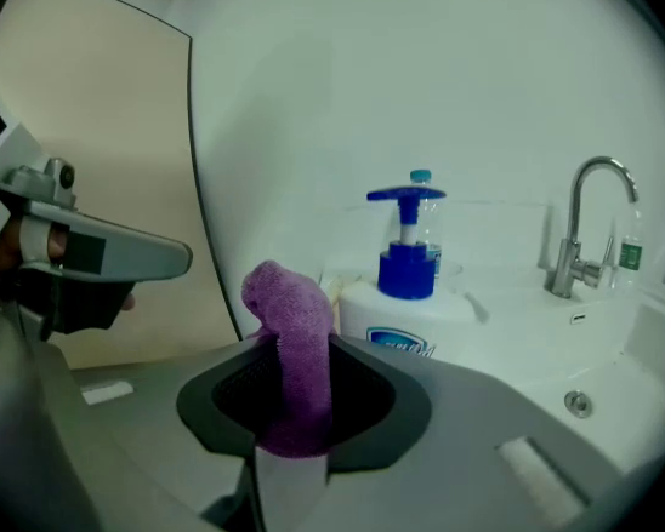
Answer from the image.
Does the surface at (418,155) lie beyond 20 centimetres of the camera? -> Yes.
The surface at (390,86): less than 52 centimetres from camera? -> Yes.
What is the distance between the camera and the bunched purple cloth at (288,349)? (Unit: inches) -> It's roughly 3.3 inches from the lens.
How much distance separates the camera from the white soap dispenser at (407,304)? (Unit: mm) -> 87 millimetres or so.
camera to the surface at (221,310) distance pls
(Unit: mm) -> 461 millimetres from the camera.
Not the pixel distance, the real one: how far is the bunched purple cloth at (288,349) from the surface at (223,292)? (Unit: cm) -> roughly 50.8 centimetres
